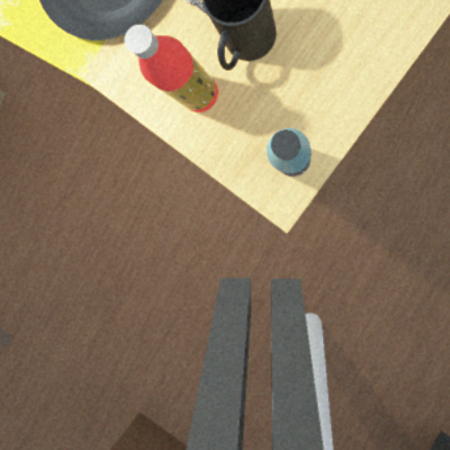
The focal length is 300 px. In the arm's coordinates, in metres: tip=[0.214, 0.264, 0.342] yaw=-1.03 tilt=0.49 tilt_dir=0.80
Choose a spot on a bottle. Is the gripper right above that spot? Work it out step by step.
Bottle: at (288, 149)
Going straight down, the gripper lands at: (296, 217)
Offset right in the picture ≈ -0.002 m
Offset up in the picture ≈ 0.083 m
Picture right, in the arm's axes = (cos(yaw), sin(yaw)) = (cos(-1.03), sin(-1.03)) = (0.515, -0.857)
Picture up, in the arm's axes = (-sin(yaw), cos(yaw)) = (0.857, 0.515)
Move = offset right × picture right + offset up × picture up = -0.002 × (0.515, -0.857) + 0.083 × (0.857, 0.515) = (0.070, 0.044) m
New position = tip + move = (0.214, 0.264) + (0.070, 0.044) = (0.284, 0.308) m
Length of the move = √(0.070² + 0.044²) = 0.083 m
Lined up (within 0.02 m)? 0.083 ≥ 0.02, so no
